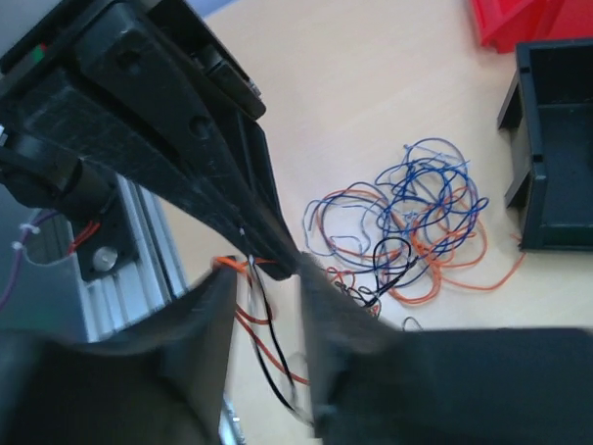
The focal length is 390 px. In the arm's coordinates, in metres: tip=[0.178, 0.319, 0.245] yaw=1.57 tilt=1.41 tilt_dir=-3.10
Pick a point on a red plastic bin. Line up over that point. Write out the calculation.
Red plastic bin: pixel (518, 8)
Going straight down, the gripper lands at: (335, 359)
Gap right in the picture: about 0.211 m
Gap up in the picture: about 0.302 m
Picture right, in the arm's axes = (cos(yaw), sin(yaw)) = (cos(1.57), sin(1.57)) = (0.001, 1.000)
Picture up, in the arm's axes = (-sin(yaw), cos(yaw)) = (-1.000, 0.001)
Move = gap right * picture right + gap up * picture up = 0.211 * (0.001, 1.000) + 0.302 * (-1.000, 0.001) = (-0.302, 0.211) m
Target = tip + move = (0.178, 0.319) + (-0.302, 0.211) = (-0.124, 0.530) m
Length of the move = sqrt((-0.302)^2 + 0.211^2) = 0.368 m
Already lined up (within 0.02 m)? 0.368 >= 0.02, so no
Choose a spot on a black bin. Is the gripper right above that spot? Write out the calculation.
Black bin: pixel (546, 114)
Going straight down, the gripper lands at: (335, 359)
Gap right in the picture: about 0.231 m
Gap up in the picture: about 0.221 m
Picture right, in the arm's axes = (cos(yaw), sin(yaw)) = (cos(1.57), sin(1.57)) = (0.001, 1.000)
Picture up, in the arm's axes = (-sin(yaw), cos(yaw)) = (-1.000, 0.001)
Move = gap right * picture right + gap up * picture up = 0.231 * (0.001, 1.000) + 0.221 * (-1.000, 0.001) = (-0.221, 0.231) m
Target = tip + move = (0.178, 0.319) + (-0.221, 0.231) = (-0.043, 0.550) m
Length of the move = sqrt((-0.221)^2 + 0.231^2) = 0.320 m
Lined up (within 0.02 m)? 0.320 >= 0.02, so no
